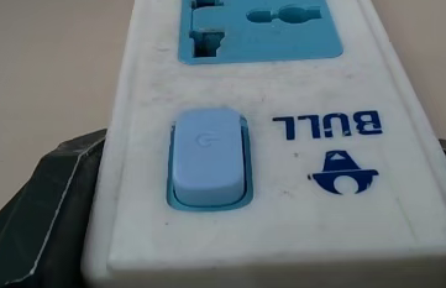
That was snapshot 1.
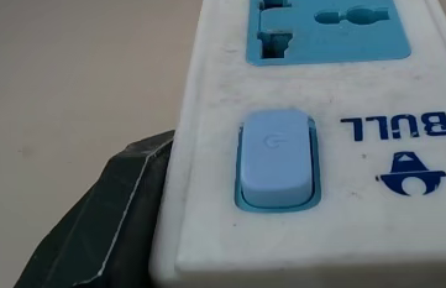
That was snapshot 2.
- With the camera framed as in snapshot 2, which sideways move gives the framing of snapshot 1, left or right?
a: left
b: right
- b: right
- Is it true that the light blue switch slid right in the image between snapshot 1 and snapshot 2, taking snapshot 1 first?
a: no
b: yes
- b: yes
